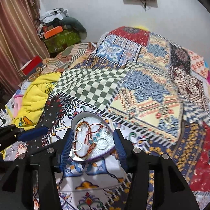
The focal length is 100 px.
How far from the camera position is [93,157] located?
0.146m

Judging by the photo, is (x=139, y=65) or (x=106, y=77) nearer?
(x=106, y=77)

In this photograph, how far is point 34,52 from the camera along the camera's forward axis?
3.937 feet

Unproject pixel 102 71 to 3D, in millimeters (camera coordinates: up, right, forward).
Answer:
(98, -7, 280)

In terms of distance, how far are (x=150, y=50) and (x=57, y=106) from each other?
528mm

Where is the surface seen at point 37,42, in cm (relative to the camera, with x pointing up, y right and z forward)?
(105.7, -107.6, 112.6)

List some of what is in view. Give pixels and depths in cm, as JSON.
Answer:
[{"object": "box", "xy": [76, 118], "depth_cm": 19.5}]

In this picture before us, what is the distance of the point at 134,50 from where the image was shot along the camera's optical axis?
46.5cm

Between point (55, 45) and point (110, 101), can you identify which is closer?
point (110, 101)

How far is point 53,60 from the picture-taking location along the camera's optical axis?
0.760 metres

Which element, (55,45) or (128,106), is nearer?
(128,106)

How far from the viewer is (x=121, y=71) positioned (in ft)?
0.908

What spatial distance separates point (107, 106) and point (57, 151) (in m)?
0.170

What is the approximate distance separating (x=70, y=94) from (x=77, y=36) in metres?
1.585

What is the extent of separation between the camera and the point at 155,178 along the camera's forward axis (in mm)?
59

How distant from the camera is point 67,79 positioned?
0.342m

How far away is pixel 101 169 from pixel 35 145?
0.193 m

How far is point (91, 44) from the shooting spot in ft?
2.661
